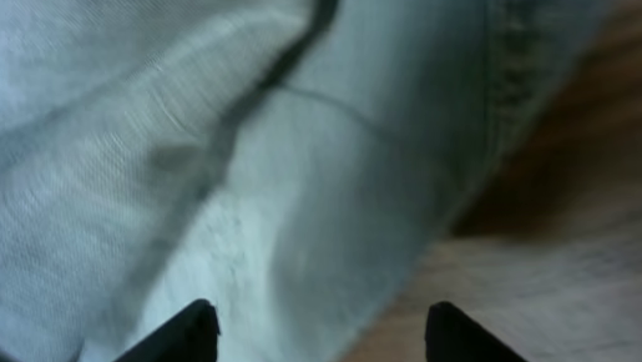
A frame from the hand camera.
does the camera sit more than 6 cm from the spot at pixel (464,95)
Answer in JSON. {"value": true}
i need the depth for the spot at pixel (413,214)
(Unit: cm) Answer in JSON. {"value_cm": 11.6}
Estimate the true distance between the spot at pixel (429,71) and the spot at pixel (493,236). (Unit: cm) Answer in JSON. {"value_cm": 4.7}
